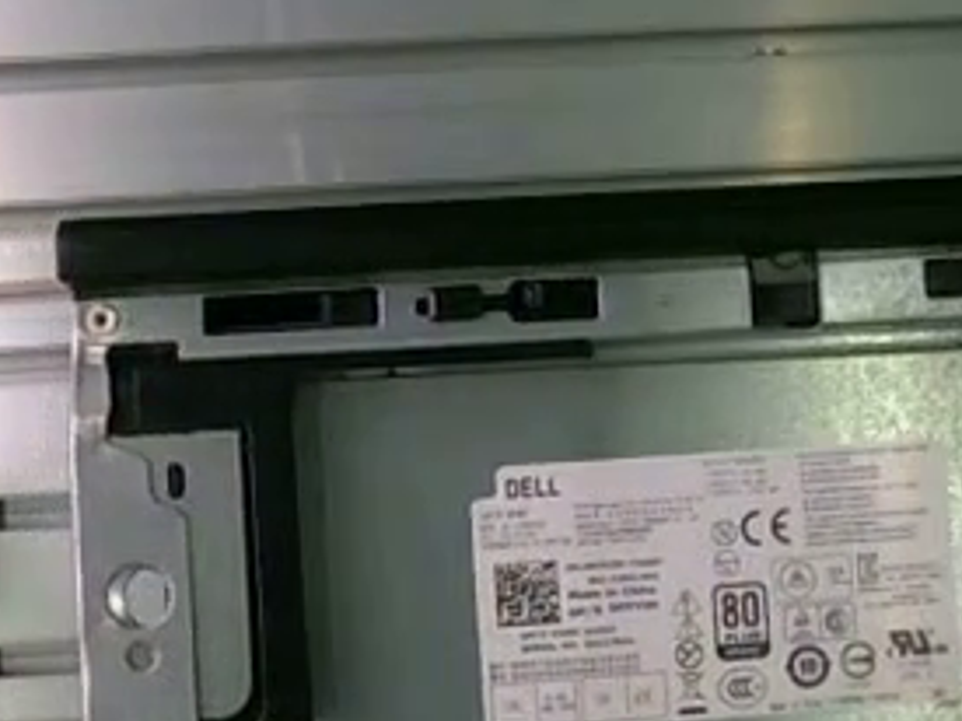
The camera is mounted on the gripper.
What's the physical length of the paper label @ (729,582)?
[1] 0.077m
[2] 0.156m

[1] 0.077m

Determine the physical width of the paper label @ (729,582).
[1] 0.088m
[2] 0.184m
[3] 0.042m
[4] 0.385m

[3] 0.042m

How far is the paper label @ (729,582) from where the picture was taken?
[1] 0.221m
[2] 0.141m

[1] 0.221m

